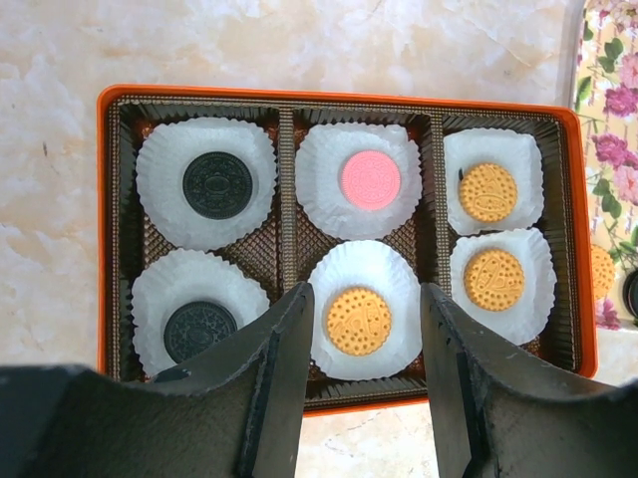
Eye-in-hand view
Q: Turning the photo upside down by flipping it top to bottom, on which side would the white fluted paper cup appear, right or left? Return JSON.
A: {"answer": "left"}
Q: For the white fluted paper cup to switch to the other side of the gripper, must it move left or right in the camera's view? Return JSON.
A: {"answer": "right"}
